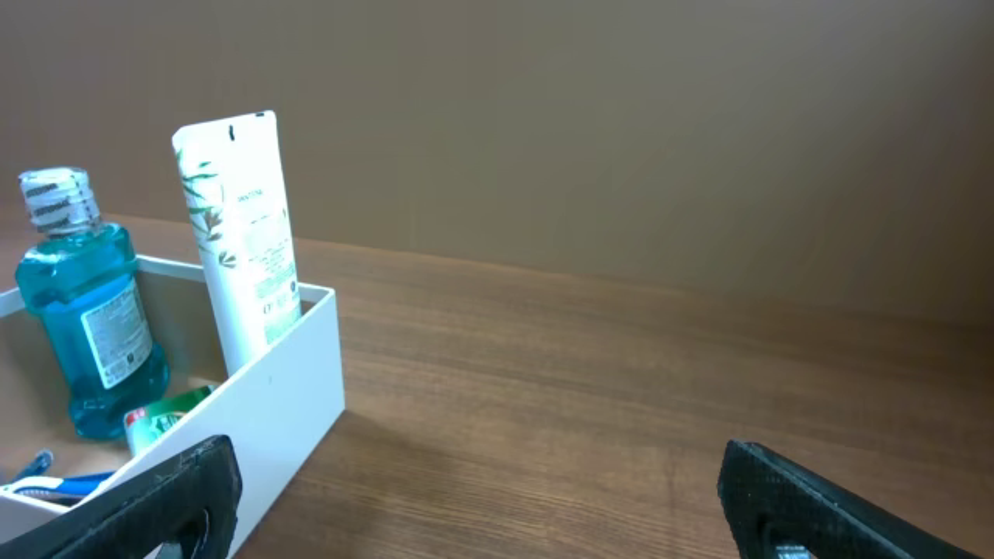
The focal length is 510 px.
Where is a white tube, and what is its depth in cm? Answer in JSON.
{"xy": [225, 148], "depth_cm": 25.6}
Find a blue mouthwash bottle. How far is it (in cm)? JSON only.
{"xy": [73, 274], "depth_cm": 28.9}
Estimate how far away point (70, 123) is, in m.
0.667
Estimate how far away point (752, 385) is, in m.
0.433
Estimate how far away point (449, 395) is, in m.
0.401
